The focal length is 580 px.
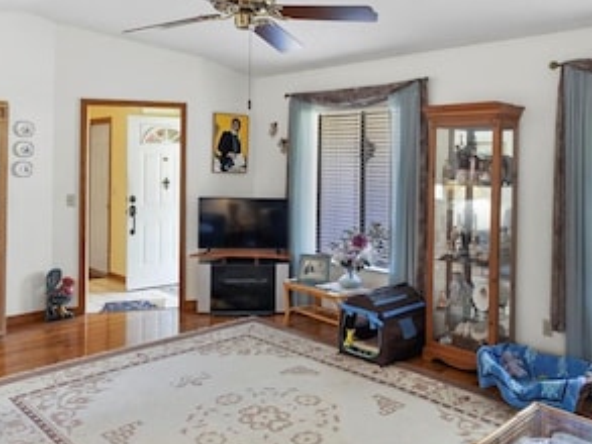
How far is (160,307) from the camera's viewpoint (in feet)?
19.9

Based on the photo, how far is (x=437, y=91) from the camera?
14.9 feet

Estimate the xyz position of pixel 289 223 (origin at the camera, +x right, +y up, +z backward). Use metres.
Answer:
(-0.04, 0.01, -5.94)

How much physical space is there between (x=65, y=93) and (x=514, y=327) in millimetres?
4354

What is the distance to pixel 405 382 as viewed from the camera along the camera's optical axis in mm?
3979

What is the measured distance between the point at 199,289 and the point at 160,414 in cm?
228

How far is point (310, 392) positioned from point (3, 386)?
1.98m

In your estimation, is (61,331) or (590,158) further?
(61,331)

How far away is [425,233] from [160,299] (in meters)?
3.13

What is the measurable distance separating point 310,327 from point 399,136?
1881 millimetres

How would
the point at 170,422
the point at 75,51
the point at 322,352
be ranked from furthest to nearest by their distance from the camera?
the point at 75,51 > the point at 322,352 > the point at 170,422

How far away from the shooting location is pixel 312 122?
18.8 feet

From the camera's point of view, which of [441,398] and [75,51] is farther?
[75,51]

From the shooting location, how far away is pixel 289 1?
3.70 m

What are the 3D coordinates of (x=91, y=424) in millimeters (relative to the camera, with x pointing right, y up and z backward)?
(-1105, -1097, -3497)

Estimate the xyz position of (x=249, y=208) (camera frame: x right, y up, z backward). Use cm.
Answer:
(-44, 16, -592)

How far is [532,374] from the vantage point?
3809 millimetres

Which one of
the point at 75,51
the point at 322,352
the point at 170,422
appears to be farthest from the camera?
the point at 75,51

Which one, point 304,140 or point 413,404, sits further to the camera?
point 304,140

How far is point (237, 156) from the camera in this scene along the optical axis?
20.8 feet

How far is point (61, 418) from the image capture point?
359 cm

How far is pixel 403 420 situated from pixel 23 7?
4223 mm

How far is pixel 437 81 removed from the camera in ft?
14.9
